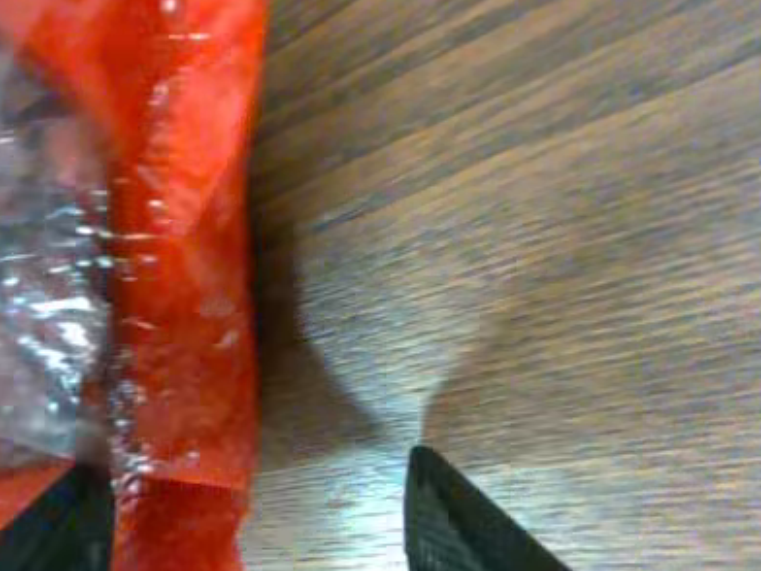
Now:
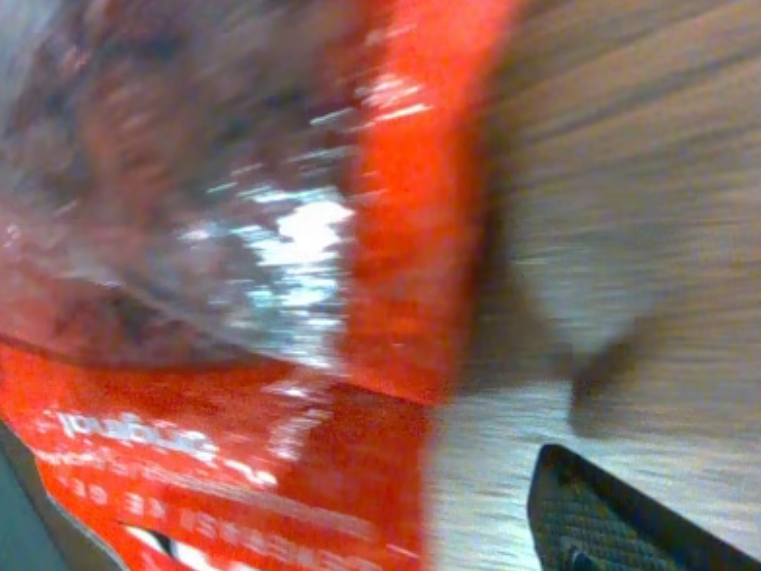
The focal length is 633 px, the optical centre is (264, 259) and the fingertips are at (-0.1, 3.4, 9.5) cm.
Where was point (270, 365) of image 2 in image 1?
[70, 464]
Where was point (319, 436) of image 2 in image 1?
[128, 528]
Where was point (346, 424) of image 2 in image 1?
[147, 518]
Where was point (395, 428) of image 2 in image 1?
[197, 516]
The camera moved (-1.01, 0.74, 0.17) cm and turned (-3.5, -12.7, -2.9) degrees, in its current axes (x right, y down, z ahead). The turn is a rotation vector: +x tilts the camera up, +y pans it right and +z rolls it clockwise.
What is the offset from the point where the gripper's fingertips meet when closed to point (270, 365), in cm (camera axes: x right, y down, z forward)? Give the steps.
In image 1: (70, 464)
Lens distortion: small
With the camera's turn undone = (70, 464) rotated by (3.5, 12.7, 2.9) degrees = (209, 408)
Shift in x = 209 - 270 = -61 px
Pixels from centre = 209 - 264 = -55 px
Depth = (focal length · move right - pixels from centre · move ahead) / shift = (633 · (-1.01) - (-55) · 0.17) / (-61) = (-639.33 - (-9.35)) / (-61) = -629.98 / (-61) = 10.3 cm
Right of the camera = (x - centre x) · depth / focal length = (270 - 264) · 10.3 / 633 = 0.1 cm
Down from the camera = (y - centre y) · depth / focal length = (365 - 259) · 10.3 / 633 = 1.7 cm
From the fingertips = (right, down, depth) - fingertips = (0.1, 1.7, 10.3) - (-0.1, 3.4, 9.5) = (0.2, -1.7, 0.8) cm
Is that point where the fingertips would close? maybe
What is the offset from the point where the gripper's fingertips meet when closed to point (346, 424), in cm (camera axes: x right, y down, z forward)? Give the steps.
In image 1: (147, 518)
Lens distortion: small
With the camera's turn undone = (147, 518) rotated by (3.5, 12.7, 2.9) degrees = (278, 467)
Shift in x = 278 - 346 = -68 px
Pixels from centre = 278 - 264 = 14 px
Depth = (focal length · move right - pixels from centre · move ahead) / shift = (633 · (-1.01) - 14 · 0.17) / (-68) = (-639.33 - 2.38) / (-68) = -641.71 / (-68) = 9.4 cm
Right of the camera = (x - centre x) · depth / focal length = (346 - 264) · 9.4 / 633 = 1.2 cm
Down from the camera = (y - centre y) · depth / focal length = (424 - 259) · 9.4 / 633 = 2.5 cm
From the fingertips = (right, down, depth) - fingertips = (1.2, 2.5, 9.4) - (-0.1, 3.4, 9.5) = (1.3, -0.9, -0.1) cm
Is that point where the fingertips would close? yes
